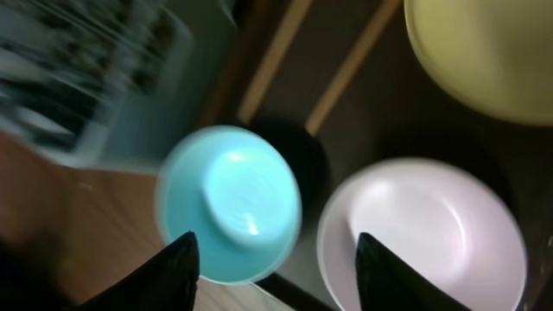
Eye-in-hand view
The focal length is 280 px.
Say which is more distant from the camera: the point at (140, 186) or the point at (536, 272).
the point at (140, 186)
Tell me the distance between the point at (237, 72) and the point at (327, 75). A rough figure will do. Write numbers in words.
nine centimetres
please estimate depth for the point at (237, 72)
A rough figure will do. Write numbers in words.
twenty-seven centimetres
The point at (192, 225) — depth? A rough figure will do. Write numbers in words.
twenty-five centimetres
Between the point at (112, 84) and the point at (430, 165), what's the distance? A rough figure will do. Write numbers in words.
twenty-two centimetres
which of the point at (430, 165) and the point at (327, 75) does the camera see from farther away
the point at (327, 75)
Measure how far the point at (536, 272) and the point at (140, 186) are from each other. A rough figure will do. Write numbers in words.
thirty-five centimetres
